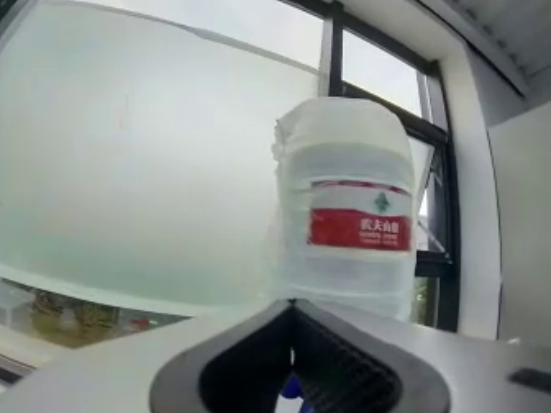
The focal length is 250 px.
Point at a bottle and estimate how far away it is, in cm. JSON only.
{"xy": [345, 205], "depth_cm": 35.3}
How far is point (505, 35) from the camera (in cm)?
156.2
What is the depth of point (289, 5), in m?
1.352
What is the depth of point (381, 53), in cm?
160.4
